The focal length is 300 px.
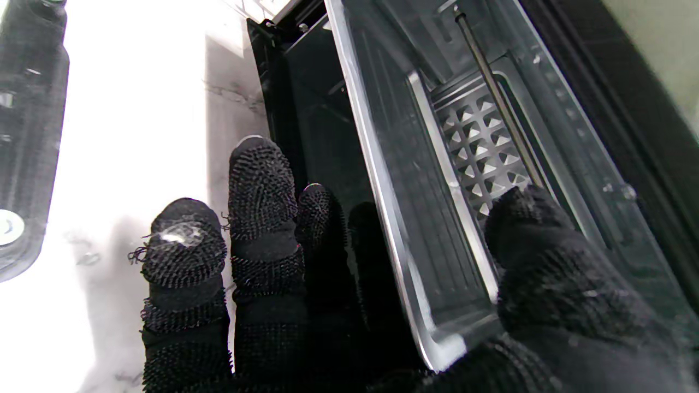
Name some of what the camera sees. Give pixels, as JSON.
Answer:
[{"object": "tray", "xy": [431, 256]}]

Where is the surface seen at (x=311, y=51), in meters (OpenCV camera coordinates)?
(-0.026, -0.122, 0.242)

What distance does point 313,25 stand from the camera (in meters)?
0.22

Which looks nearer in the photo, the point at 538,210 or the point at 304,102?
the point at 538,210

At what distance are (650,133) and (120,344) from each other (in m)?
0.20

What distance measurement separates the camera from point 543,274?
2.36 inches

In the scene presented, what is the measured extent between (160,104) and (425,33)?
0.680 ft

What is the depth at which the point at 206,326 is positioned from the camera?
0.08 m

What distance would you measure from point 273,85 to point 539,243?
0.19 m

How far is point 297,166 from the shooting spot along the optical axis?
0.20 metres

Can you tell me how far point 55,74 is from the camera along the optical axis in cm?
11.6

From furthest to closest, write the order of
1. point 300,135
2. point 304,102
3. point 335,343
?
point 304,102, point 300,135, point 335,343

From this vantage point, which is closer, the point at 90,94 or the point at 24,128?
the point at 24,128

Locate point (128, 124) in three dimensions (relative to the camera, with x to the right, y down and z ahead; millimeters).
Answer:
(-112, -40, 154)

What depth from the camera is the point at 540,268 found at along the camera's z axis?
0.200 ft

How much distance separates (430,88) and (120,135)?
0.27m

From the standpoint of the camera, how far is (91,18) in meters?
0.16

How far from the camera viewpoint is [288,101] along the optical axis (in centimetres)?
21.8
